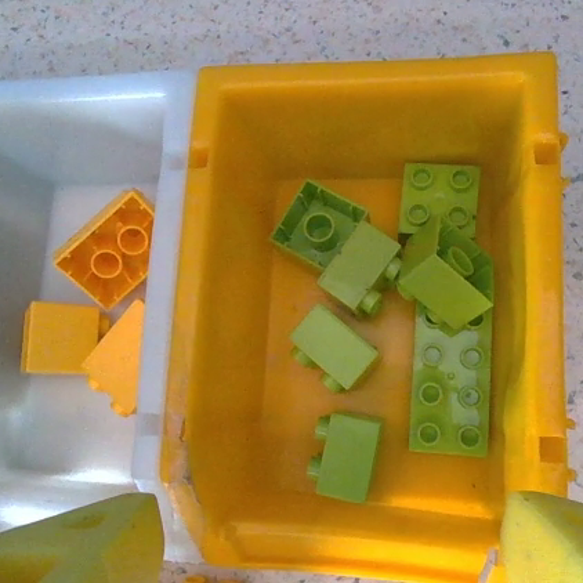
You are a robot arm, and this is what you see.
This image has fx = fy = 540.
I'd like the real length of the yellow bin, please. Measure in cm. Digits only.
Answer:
18
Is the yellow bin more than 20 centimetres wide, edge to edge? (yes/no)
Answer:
No
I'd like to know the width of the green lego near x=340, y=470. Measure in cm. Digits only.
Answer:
2
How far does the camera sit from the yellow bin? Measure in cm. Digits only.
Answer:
20
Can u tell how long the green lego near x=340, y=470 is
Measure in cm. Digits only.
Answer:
3
